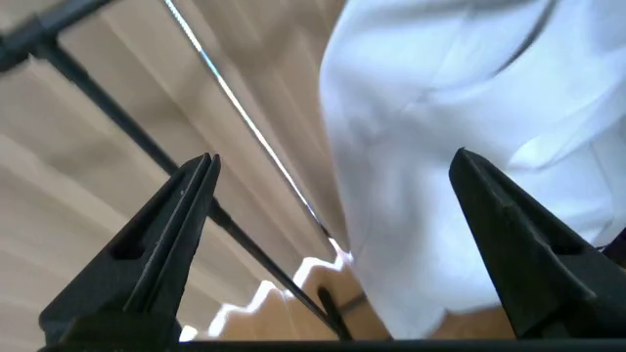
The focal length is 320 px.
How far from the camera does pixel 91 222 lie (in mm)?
674

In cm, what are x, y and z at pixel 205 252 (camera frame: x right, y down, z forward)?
(-27.5, 20.3, 84.8)

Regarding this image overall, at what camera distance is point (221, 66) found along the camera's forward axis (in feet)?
1.91

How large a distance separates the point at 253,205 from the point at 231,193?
75mm

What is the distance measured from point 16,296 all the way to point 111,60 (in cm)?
64.6

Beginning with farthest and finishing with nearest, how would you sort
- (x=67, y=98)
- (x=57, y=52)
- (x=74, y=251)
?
(x=74, y=251) > (x=67, y=98) > (x=57, y=52)

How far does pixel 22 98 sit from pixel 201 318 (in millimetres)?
822

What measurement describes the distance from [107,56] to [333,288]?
36.83 inches

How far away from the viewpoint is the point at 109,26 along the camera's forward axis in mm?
482

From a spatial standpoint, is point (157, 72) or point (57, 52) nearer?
point (57, 52)

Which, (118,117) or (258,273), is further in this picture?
(258,273)

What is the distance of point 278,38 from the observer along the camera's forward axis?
59.7cm

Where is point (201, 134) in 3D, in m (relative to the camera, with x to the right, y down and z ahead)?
(-0.218, -0.085, 0.641)

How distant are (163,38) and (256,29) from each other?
160mm

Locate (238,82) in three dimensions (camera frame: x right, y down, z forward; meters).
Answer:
(-0.136, -0.181, 0.611)

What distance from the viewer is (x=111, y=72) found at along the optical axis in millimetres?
528

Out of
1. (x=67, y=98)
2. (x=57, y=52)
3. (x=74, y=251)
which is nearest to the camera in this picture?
(x=57, y=52)

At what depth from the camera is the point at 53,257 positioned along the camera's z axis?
0.72 metres

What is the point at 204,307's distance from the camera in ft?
3.35

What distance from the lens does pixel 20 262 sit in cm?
69.0

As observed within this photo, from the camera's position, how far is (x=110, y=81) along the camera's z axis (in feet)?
1.76

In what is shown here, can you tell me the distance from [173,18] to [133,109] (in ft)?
0.60
